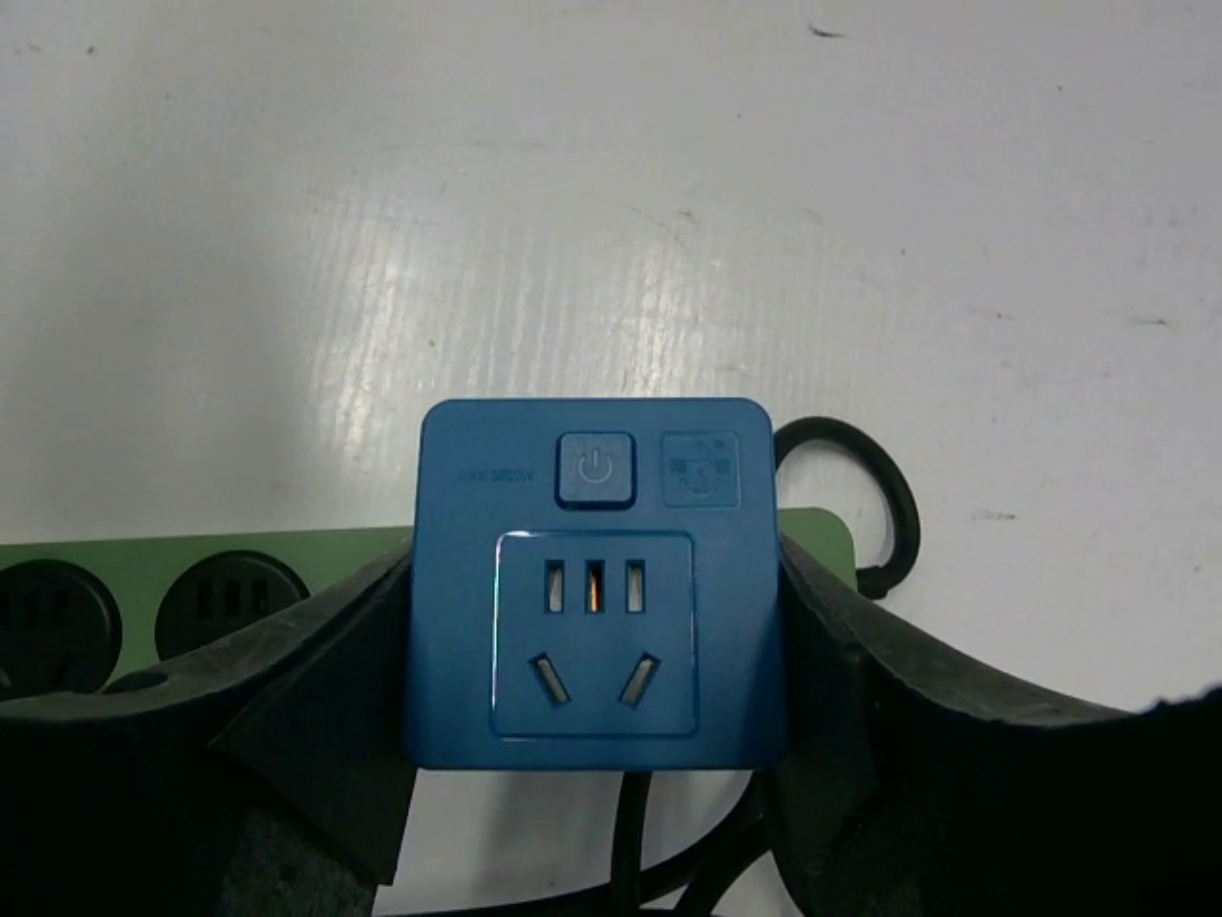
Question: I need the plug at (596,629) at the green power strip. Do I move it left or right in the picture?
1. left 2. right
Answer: 1

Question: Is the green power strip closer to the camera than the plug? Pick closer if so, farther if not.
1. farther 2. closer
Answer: 1

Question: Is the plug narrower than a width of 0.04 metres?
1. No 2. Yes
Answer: 1

